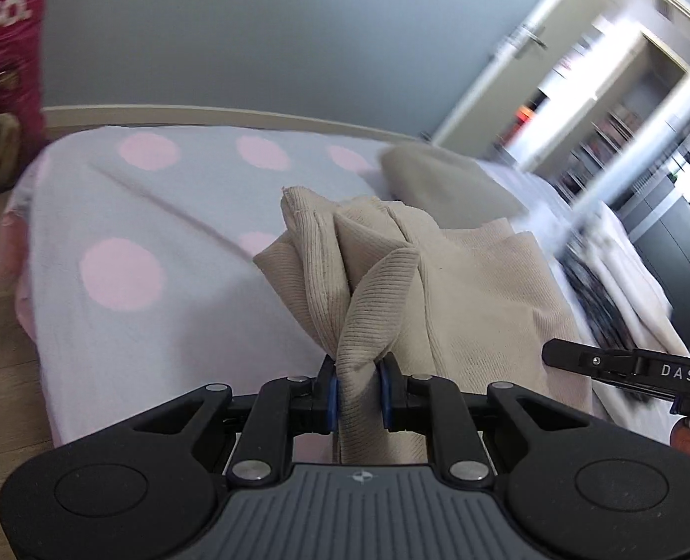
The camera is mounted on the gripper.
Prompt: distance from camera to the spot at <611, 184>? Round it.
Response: about 198 centimeters

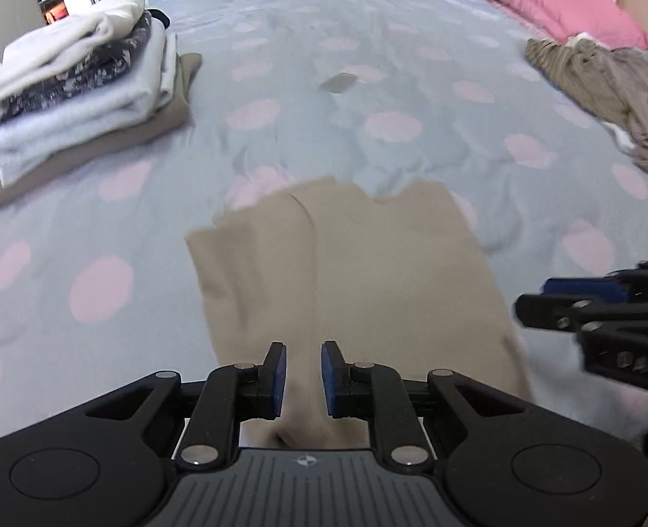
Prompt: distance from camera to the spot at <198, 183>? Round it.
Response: about 36 centimeters

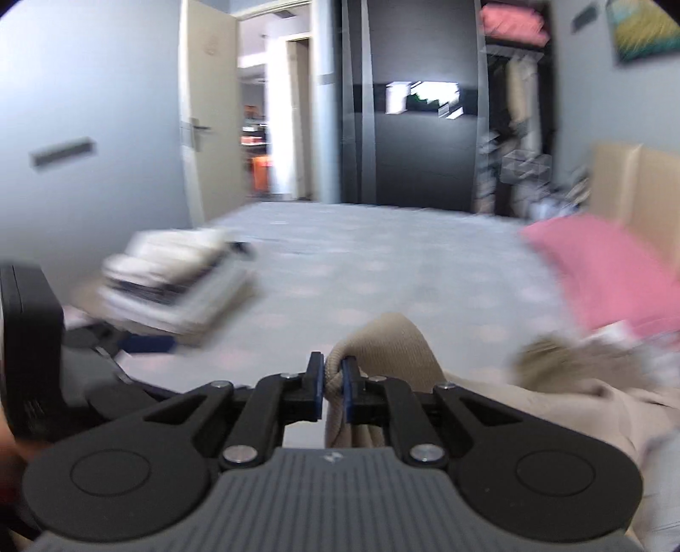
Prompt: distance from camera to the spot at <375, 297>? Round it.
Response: about 82 centimeters

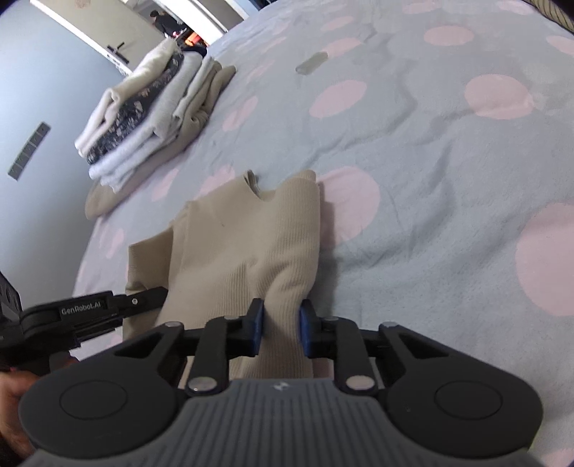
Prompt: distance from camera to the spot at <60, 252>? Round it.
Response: about 116 centimeters

